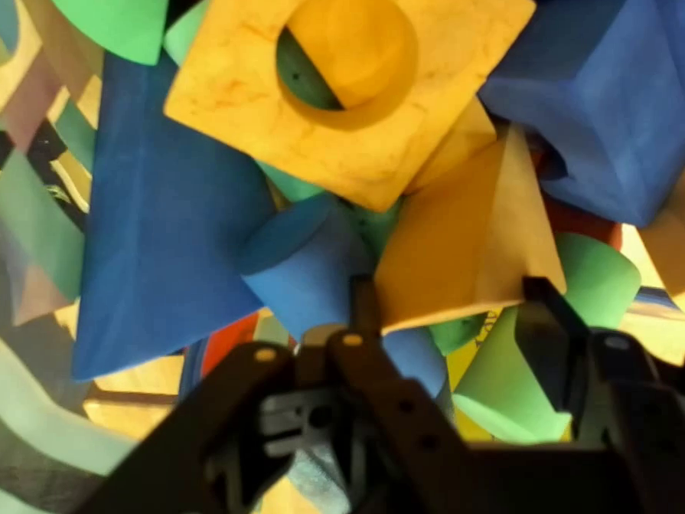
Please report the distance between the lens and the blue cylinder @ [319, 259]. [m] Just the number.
0.168

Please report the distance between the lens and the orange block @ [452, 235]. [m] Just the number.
0.164

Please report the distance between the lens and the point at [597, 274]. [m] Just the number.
0.193

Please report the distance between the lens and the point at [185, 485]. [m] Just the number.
0.083

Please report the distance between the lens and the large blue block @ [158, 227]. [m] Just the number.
0.172

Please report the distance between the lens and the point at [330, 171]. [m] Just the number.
0.170

